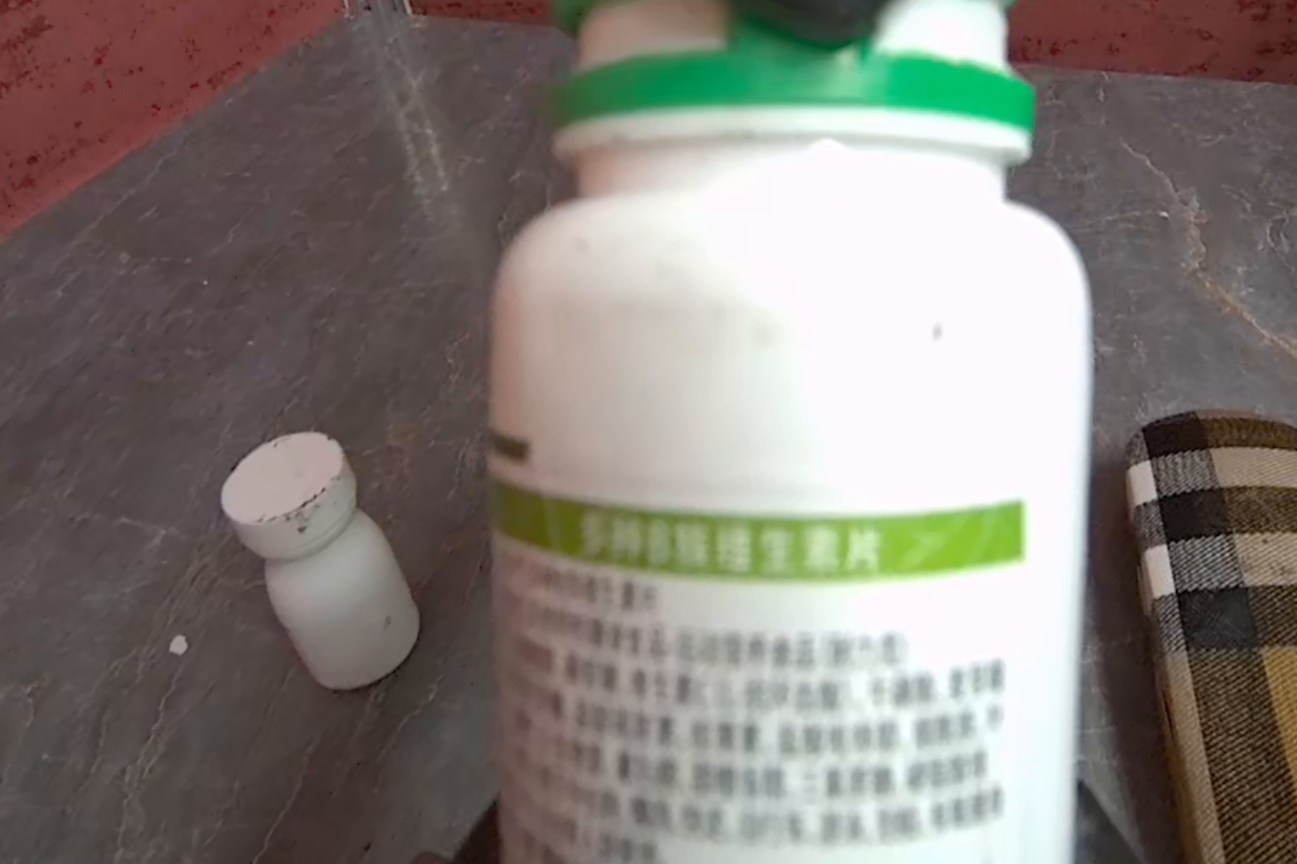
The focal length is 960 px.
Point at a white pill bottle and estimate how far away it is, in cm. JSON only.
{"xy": [789, 319], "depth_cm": 6.1}
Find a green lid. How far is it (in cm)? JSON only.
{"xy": [770, 70], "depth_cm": 6.4}
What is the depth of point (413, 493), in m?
0.356
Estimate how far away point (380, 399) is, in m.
0.395
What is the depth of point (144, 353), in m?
0.429
